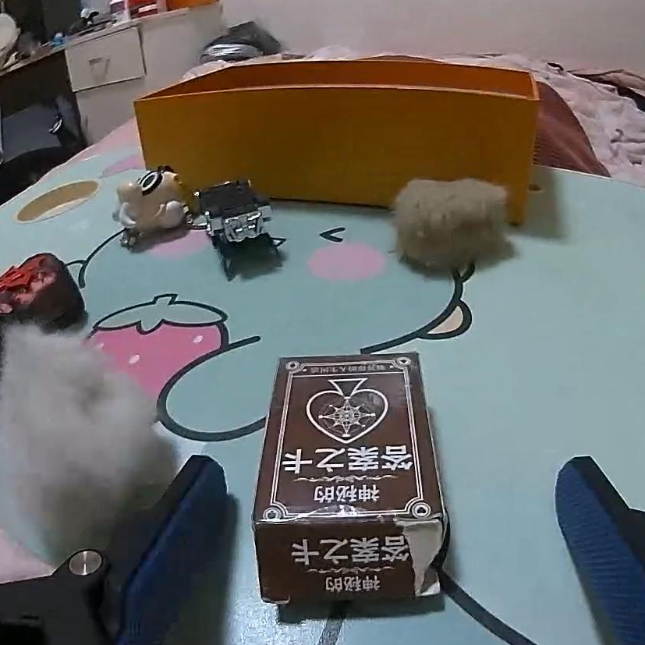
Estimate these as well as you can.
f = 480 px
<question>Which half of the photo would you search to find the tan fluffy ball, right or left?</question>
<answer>right</answer>
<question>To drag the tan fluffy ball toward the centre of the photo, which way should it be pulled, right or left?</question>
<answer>left</answer>
